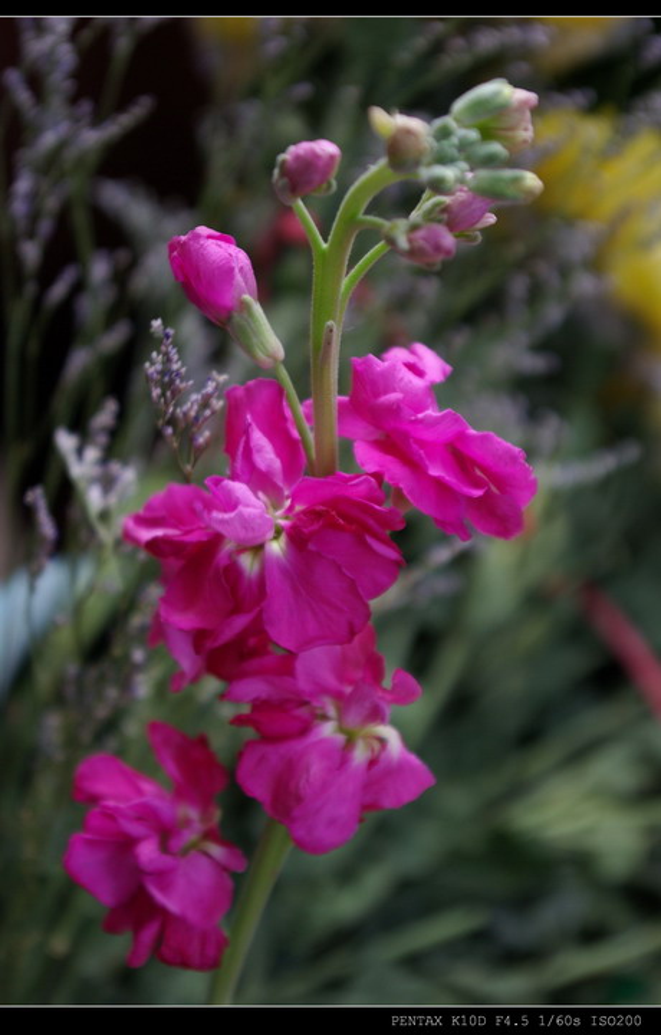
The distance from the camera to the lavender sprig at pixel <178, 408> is 27.1 cm.
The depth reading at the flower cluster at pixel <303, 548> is 25.9 cm.
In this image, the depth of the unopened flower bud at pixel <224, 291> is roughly 25.4 cm.
